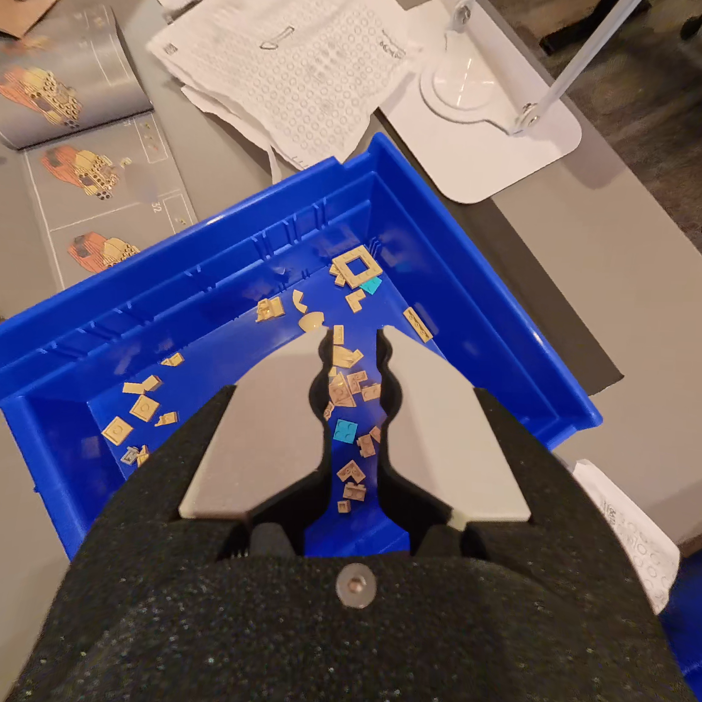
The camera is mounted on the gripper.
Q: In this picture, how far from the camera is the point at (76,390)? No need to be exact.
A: 24 cm.
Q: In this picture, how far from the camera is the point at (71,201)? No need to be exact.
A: 30 cm.
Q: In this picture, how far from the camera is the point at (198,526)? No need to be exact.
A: 6 cm.
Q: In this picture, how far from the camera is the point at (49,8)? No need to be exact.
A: 35 cm.
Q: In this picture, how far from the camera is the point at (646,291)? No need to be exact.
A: 30 cm.
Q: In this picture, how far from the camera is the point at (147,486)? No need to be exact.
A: 7 cm.
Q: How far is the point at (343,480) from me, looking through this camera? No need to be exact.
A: 25 cm.
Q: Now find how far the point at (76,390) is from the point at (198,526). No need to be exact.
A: 25 cm.
